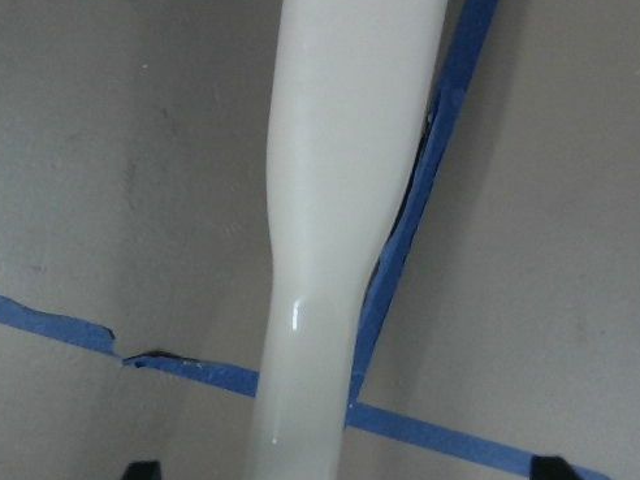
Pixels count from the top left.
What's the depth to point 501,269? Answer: 209 mm
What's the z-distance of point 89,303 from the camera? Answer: 207 mm
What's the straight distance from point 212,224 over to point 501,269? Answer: 100 mm
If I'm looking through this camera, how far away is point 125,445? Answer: 217 mm
